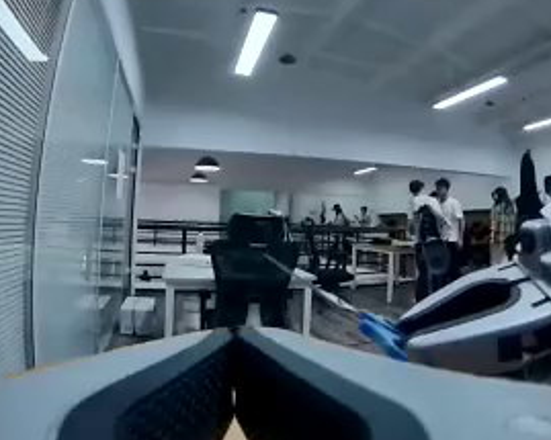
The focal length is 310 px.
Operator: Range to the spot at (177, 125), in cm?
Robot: 421.7 cm
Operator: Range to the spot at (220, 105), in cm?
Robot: 436.7 cm
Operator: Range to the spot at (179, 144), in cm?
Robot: 424.8 cm
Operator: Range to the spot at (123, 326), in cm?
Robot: 260.2 cm
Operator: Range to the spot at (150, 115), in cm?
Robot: 409.3 cm
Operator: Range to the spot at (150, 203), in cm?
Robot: 468.6 cm
